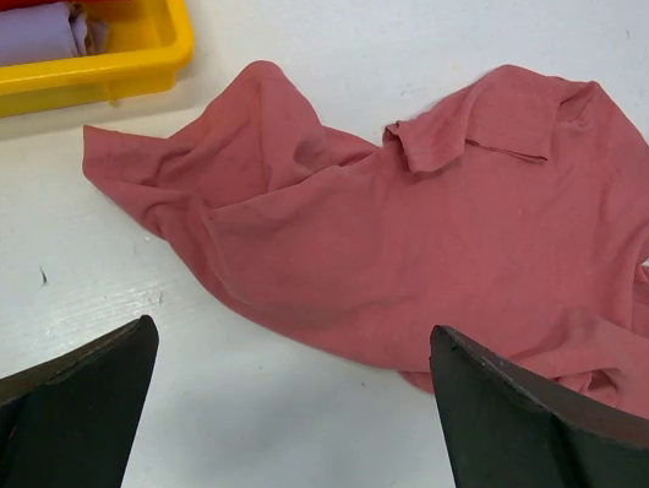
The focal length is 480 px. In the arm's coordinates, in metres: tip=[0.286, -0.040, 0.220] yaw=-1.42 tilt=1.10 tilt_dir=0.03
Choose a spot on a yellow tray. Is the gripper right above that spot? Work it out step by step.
Yellow tray: at (150, 33)
Going straight down, the gripper lands at: (239, 357)
Gap right in the image ≈ -0.079 m
Gap up in the image ≈ 0.243 m
Image right, in the arm's axes = (cos(yaw), sin(yaw)) = (cos(-1.42), sin(-1.42)) = (0.150, -0.989)
Image up, in the arm's axes = (-sin(yaw), cos(yaw)) = (0.989, 0.150)
Move = gap right * image right + gap up * image up = -0.079 * (0.150, -0.989) + 0.243 * (0.989, 0.150) = (0.228, 0.115) m
Goal = tip + move = (0.286, -0.040) + (0.228, 0.115) = (0.514, 0.075) m
Length of the move = sqrt(0.228^2 + 0.115^2) = 0.255 m
Lined up (within 0.02 m)? 0.255 >= 0.02, so no
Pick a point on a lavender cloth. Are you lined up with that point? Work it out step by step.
Lavender cloth: at (52, 31)
Going straight down, the gripper lands at: (239, 357)
Gap right in the image ≈ -0.128 m
Gap up in the image ≈ 0.191 m
Image right, in the arm's axes = (cos(yaw), sin(yaw)) = (cos(-1.42), sin(-1.42)) = (0.150, -0.989)
Image up, in the arm's axes = (-sin(yaw), cos(yaw)) = (0.989, 0.150)
Move = gap right * image right + gap up * image up = -0.128 * (0.150, -0.989) + 0.191 * (0.989, 0.150) = (0.170, 0.155) m
Goal = tip + move = (0.286, -0.040) + (0.170, 0.155) = (0.456, 0.115) m
Length of the move = sqrt(0.170^2 + 0.155^2) = 0.230 m
Lined up (within 0.02 m)? 0.230 >= 0.02, so no
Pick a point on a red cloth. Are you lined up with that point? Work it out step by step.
Red cloth: at (503, 218)
Going straight down, the gripper lands at: (239, 357)
Gap right in the image ≈ 0.223 m
Gap up in the image ≈ 0.122 m
Image right, in the arm's axes = (cos(yaw), sin(yaw)) = (cos(-1.42), sin(-1.42)) = (0.150, -0.989)
Image up, in the arm's axes = (-sin(yaw), cos(yaw)) = (0.989, 0.150)
Move = gap right * image right + gap up * image up = 0.223 * (0.150, -0.989) + 0.122 * (0.989, 0.150) = (0.154, -0.202) m
Goal = tip + move = (0.286, -0.040) + (0.154, -0.202) = (0.440, -0.242) m
Length of the move = sqrt(0.154^2 + (-0.202)^2) = 0.254 m
Lined up (within 0.02 m)? 0.254 >= 0.02, so no
